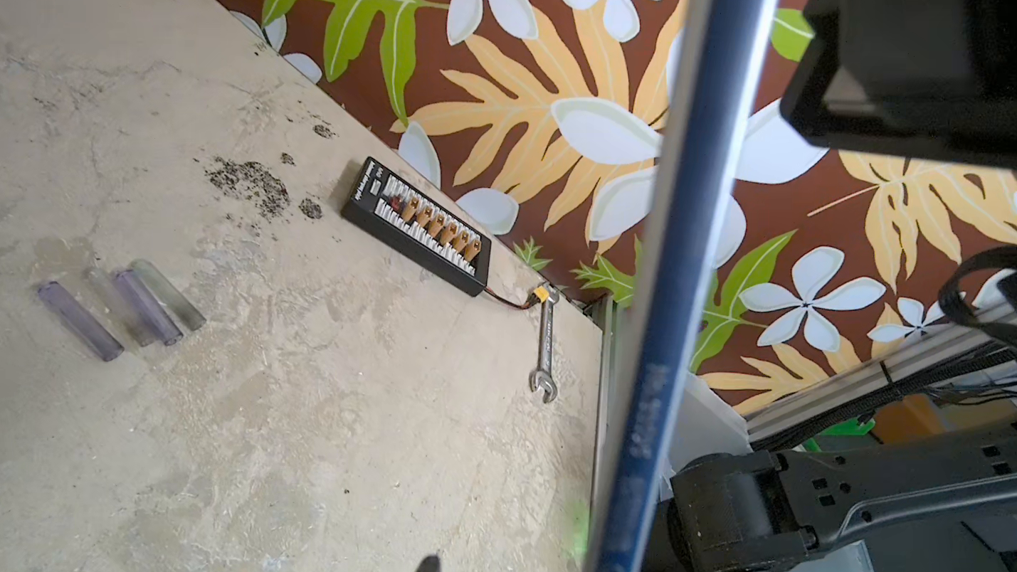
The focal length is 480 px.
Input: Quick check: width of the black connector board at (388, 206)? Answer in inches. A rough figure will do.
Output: 2 in
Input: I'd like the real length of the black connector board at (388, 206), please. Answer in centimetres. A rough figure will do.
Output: 14 cm
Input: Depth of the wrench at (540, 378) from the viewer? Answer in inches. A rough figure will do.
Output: 18 in
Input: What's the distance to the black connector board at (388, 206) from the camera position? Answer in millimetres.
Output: 424 mm
